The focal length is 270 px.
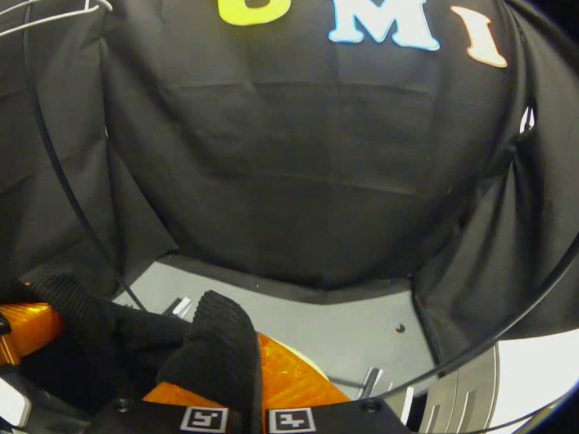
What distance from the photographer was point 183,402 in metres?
0.07

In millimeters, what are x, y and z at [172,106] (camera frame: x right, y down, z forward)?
(-362, -414, 718)

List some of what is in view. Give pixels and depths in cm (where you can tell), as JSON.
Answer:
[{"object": "grey floor", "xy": [310, 325], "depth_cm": 80.4}, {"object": "white hanger", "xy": [28, 10]}]

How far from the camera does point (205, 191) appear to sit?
860 mm

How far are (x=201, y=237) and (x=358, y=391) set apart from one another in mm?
825

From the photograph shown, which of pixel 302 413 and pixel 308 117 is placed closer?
pixel 302 413

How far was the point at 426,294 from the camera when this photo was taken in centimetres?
89.9

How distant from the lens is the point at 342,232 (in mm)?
867

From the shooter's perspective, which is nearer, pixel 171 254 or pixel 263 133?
pixel 263 133

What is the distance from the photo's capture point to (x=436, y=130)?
25.33 inches

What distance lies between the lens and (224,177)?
82.2 cm

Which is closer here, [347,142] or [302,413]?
[302,413]

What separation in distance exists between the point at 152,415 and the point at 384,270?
1.04m

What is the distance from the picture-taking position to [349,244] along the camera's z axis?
0.89m

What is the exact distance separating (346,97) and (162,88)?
1.876 ft

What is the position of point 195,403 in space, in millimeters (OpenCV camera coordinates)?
(-31, 79, 69)

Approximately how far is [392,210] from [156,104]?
0.86 meters

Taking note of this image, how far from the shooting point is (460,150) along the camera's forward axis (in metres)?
0.66
